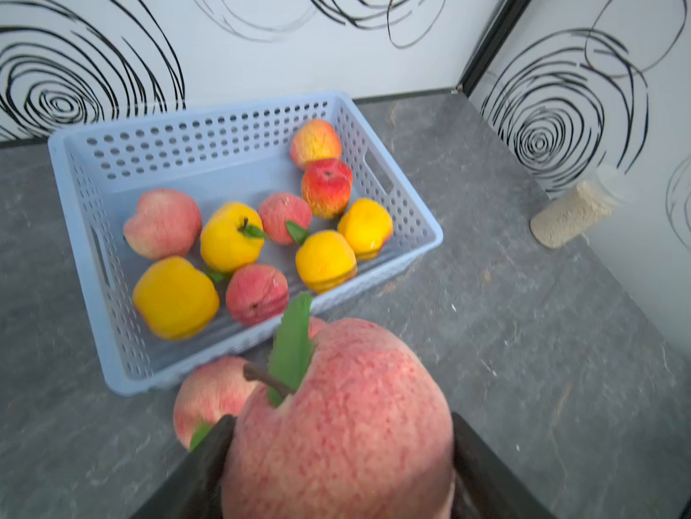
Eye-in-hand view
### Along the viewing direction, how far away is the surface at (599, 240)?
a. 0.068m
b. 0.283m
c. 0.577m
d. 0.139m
c

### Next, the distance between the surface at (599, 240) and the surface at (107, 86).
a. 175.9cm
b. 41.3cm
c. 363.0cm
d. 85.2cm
d

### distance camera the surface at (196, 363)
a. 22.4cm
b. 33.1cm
a

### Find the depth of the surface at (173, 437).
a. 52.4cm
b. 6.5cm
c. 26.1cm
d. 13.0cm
c

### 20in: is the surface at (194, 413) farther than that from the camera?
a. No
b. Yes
a

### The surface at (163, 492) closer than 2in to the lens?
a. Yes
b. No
b

